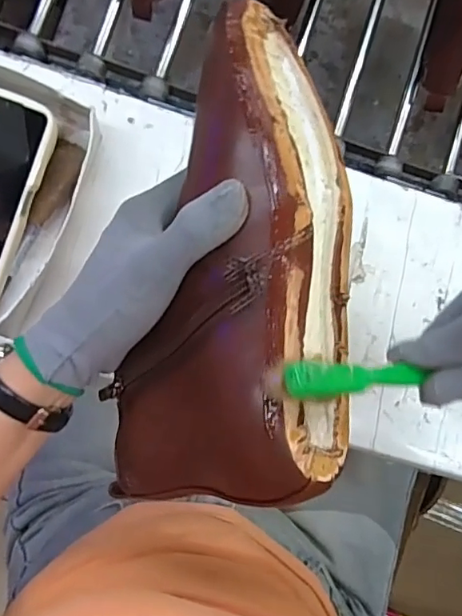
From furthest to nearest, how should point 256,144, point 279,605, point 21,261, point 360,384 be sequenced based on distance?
point 21,261 > point 279,605 > point 256,144 > point 360,384

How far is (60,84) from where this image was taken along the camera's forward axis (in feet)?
1.497

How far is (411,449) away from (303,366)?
282mm

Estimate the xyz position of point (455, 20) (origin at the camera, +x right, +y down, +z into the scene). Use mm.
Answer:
(195, -248, 475)

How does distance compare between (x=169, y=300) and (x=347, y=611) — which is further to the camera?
(x=347, y=611)

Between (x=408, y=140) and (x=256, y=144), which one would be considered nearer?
(x=256, y=144)

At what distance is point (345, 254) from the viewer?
11.11 inches

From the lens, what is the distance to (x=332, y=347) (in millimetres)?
263

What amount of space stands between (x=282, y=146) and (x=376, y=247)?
0.791 ft

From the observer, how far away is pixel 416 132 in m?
0.706

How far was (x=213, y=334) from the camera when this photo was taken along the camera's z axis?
251 mm

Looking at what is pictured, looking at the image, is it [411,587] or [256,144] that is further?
[411,587]

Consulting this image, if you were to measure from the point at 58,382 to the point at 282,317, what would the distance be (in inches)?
4.66

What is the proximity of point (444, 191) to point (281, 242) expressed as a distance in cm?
34.0

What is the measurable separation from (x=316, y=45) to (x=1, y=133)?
0.441 meters

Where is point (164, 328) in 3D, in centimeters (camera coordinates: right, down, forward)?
(-3.4, 1.1, 27.5)

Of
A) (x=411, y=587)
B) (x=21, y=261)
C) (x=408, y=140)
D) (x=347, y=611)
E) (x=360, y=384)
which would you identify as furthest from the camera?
(x=411, y=587)

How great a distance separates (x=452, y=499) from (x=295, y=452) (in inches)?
36.33

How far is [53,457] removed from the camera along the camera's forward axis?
503mm

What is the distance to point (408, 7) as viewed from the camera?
735 millimetres

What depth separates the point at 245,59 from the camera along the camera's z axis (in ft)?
0.858

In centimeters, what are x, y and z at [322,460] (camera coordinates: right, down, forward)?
(4.1, 6.8, 23.3)

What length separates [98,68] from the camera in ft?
1.634
